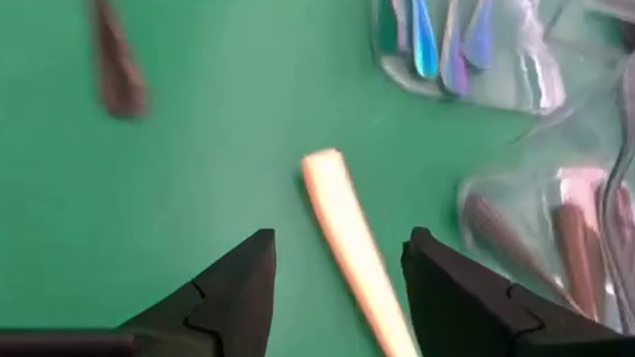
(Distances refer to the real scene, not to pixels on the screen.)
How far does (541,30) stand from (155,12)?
0.274m

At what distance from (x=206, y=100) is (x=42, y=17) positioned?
85 millimetres

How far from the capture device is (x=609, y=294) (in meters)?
0.253

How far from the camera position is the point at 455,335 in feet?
0.254

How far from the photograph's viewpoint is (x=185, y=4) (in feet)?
0.720

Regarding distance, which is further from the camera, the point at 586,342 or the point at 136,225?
the point at 136,225

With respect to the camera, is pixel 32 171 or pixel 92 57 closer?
pixel 32 171

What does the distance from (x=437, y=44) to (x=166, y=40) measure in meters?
0.163

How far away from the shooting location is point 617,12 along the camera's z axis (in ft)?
1.197

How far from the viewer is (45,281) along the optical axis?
0.519 ft

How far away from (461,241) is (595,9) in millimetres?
260

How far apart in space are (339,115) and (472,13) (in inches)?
5.28

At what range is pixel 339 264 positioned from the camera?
0.204 metres

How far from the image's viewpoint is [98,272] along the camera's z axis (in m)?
0.166

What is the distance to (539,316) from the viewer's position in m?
0.065

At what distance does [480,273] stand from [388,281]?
0.130 meters

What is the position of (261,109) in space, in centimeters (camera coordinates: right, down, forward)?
(-2.9, -3.6, 21.6)

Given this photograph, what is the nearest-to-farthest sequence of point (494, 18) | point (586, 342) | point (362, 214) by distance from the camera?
point (586, 342)
point (362, 214)
point (494, 18)

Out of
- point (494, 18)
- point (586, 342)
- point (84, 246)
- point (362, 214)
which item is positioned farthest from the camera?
point (494, 18)

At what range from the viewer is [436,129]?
25.3cm

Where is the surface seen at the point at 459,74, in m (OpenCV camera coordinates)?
(0.090, -0.066, 0.270)

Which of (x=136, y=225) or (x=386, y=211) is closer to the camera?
(x=136, y=225)

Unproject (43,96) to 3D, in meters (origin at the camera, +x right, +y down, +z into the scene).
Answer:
(-0.122, -0.036, 0.179)
